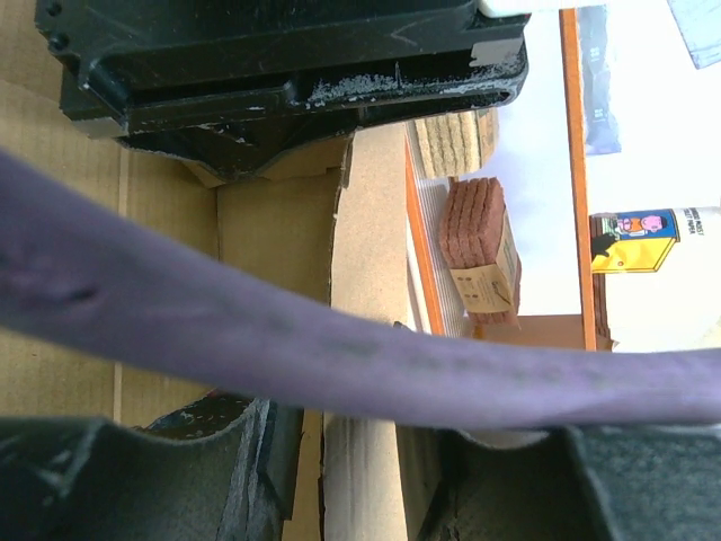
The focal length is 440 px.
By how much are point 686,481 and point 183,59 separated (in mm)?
95

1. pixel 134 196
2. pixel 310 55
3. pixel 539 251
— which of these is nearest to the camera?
pixel 310 55

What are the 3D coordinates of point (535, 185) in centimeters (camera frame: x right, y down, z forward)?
(25.5, -13.0, 64.1)

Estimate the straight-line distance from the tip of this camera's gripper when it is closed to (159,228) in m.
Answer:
0.088

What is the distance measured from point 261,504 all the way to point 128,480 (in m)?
0.041

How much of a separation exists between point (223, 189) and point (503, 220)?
1.194 feet

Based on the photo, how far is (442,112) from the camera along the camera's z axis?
109mm

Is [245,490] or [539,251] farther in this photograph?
[539,251]

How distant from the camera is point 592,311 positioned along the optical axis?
1.328ft

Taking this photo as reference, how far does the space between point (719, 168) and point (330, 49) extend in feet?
1.831

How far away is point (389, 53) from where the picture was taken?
85mm

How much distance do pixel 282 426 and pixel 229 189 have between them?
13.7 cm

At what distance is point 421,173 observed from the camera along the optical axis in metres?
0.435

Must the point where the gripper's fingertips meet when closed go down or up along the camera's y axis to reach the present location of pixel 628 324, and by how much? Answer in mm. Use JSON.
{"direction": "down", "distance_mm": 27}

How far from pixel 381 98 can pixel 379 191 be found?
2.15 inches

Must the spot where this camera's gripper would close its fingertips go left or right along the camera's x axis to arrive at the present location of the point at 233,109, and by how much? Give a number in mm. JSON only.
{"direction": "left", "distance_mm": 25}

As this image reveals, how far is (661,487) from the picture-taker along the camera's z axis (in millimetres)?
31

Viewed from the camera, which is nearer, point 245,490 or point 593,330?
point 245,490

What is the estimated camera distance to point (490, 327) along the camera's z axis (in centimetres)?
55.7

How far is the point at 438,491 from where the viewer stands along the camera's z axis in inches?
2.57

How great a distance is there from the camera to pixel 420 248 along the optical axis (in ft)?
1.304

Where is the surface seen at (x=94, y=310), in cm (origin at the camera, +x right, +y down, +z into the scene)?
(-4.4, 0.6, 7.3)

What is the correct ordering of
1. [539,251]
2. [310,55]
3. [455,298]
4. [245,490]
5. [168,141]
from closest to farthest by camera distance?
[245,490] → [310,55] → [168,141] → [455,298] → [539,251]

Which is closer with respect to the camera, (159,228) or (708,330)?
(159,228)

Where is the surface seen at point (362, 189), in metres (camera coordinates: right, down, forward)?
(0.001, -0.027, 0.144)

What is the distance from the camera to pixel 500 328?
548 mm

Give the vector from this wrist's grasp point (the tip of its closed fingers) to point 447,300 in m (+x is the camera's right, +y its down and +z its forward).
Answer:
(0.098, 0.008, 0.330)
